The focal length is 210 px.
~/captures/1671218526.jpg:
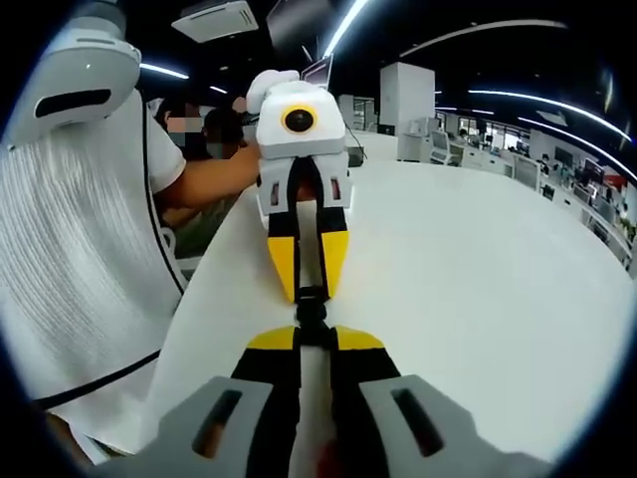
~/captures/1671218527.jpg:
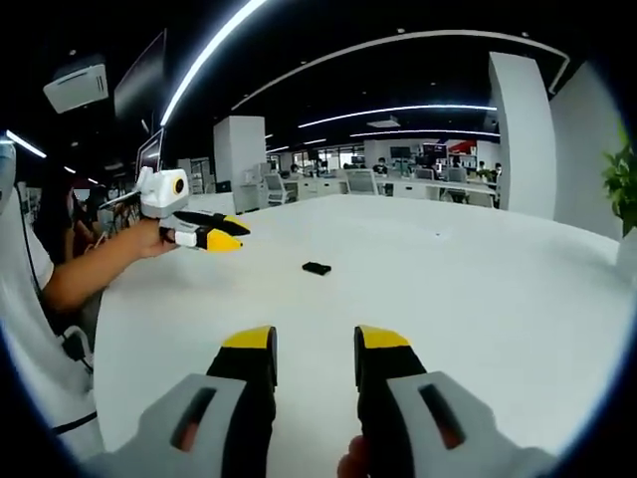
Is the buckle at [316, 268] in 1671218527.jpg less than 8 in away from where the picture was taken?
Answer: Nope
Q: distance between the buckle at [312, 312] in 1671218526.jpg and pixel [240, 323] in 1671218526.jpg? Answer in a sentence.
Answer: As the crow flies, the buckle at [312, 312] in 1671218526.jpg to pixel [240, 323] in 1671218526.jpg is 2.1 in.
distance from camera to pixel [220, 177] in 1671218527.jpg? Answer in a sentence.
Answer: Pixel [220, 177] in 1671218527.jpg sits 180.9 in from the camera.
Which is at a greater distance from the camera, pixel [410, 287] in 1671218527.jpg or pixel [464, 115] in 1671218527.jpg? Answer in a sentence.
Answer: Looking at pixel [410, 287] in 1671218527.jpg and pixel [464, 115] in 1671218527.jpg, the one further back is pixel [464, 115] in 1671218527.jpg.
